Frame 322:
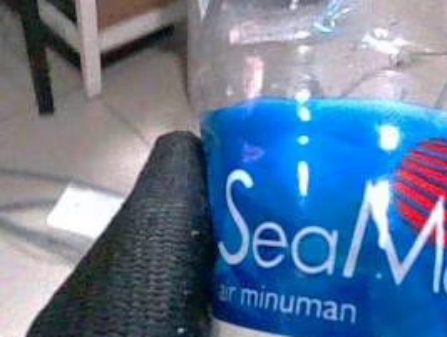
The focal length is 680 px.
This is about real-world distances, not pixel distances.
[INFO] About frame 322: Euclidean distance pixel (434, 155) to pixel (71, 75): 47.2 inches
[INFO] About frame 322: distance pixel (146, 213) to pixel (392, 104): 1.1 inches
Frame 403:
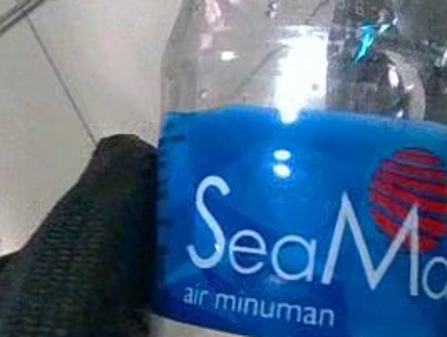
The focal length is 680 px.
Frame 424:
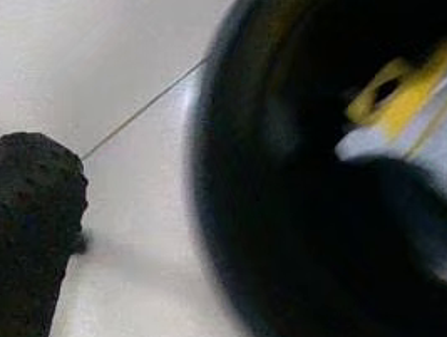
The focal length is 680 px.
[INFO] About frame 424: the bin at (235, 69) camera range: 13.3 inches
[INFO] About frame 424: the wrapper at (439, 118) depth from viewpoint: 15.5 inches
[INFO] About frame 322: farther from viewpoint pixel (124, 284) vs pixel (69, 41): Pixel (69, 41)
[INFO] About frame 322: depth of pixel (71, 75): 48.0 inches
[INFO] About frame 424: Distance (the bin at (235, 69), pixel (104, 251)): 14.8 inches
